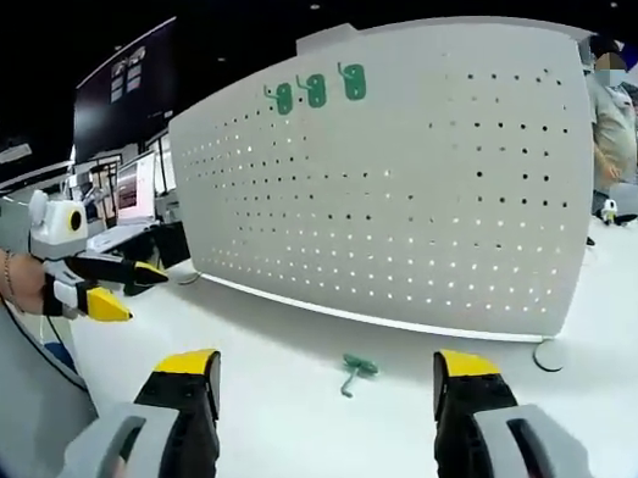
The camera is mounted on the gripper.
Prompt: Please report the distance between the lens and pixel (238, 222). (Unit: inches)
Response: Roughly 17.0 inches

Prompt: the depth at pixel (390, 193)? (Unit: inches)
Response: Roughly 11.0 inches

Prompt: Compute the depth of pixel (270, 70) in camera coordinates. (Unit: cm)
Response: Roughly 30.4 centimeters

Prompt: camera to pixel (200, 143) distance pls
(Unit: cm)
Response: Roughly 42.6 centimeters

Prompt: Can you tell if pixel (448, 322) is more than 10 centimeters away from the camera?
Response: Yes

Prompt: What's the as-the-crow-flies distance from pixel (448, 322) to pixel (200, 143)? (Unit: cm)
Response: Roughly 50.3 centimeters

